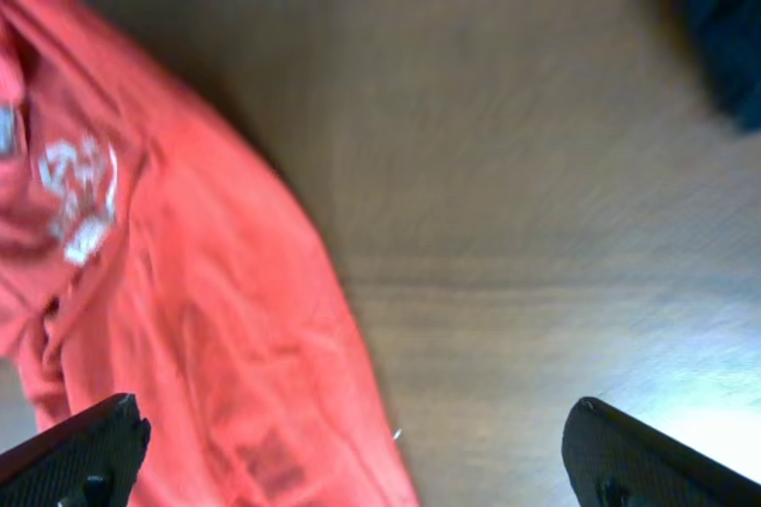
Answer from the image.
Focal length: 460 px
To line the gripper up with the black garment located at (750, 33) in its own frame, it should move 16.8 centimetres to the right and 7.6 centimetres up.
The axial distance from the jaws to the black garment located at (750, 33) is 14.5 centimetres.
